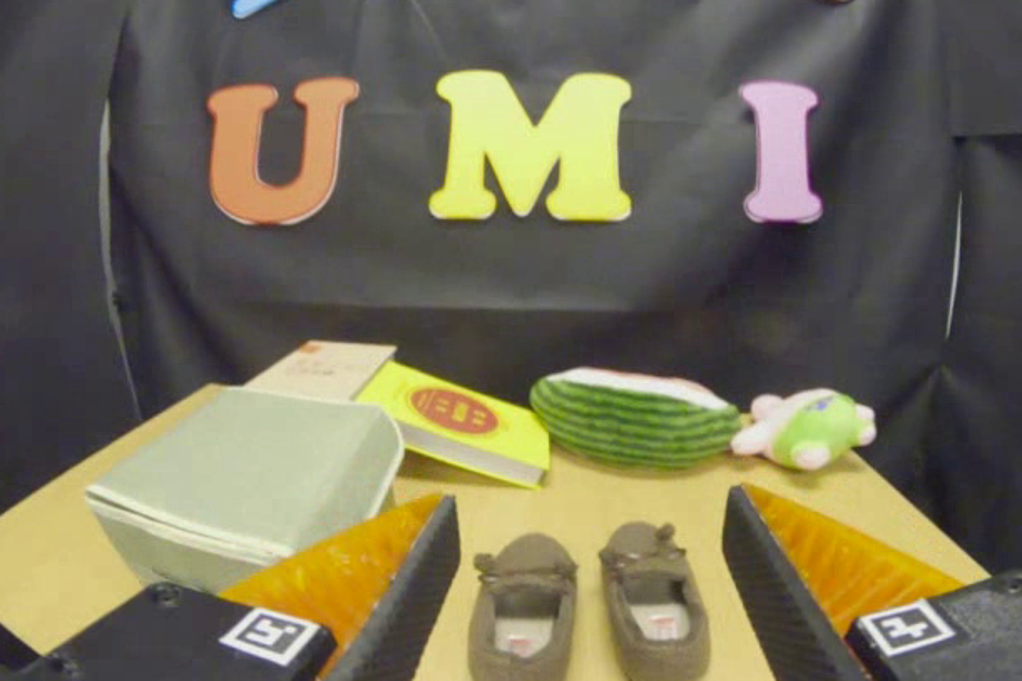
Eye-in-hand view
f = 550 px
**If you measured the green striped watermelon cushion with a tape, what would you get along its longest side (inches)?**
11.7 in

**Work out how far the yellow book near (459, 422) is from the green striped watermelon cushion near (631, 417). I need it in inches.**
9.2 in

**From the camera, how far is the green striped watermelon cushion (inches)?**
28.1 in

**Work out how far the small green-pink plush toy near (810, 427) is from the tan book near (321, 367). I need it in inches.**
28.3 in

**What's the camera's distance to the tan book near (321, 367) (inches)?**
30.3 in

